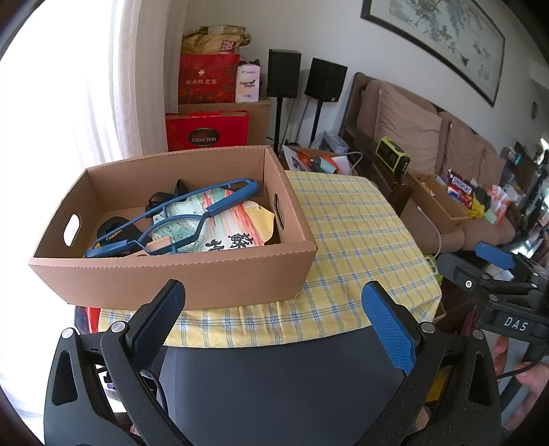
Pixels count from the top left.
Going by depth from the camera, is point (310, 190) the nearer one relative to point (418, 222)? yes
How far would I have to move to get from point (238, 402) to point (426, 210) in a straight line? Going straight from point (238, 402) to point (426, 210) covers 1030 mm.
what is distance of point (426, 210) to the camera In camera coordinates, point (426, 210) has a depth of 810 mm.
